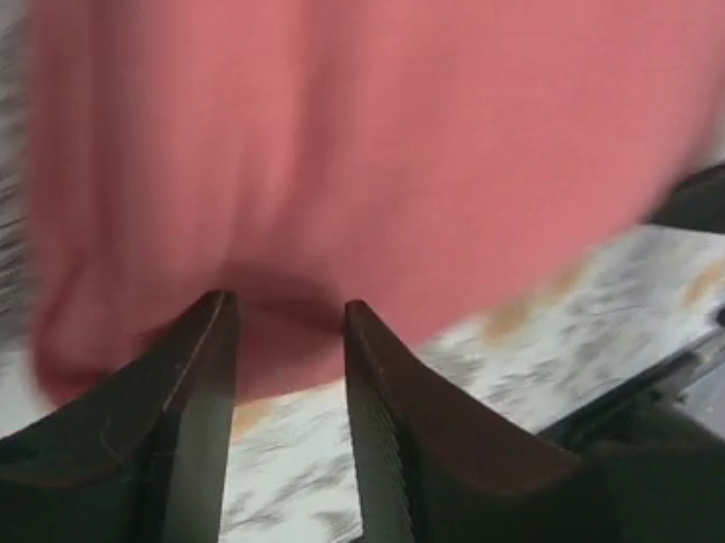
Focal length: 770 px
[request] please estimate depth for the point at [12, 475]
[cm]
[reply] 6 cm
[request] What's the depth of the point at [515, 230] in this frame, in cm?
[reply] 24 cm
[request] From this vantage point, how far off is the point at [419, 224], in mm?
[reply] 208 mm
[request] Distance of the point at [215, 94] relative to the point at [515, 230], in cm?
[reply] 13 cm
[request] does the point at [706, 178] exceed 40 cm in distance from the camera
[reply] no
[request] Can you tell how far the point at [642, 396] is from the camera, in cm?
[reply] 56 cm
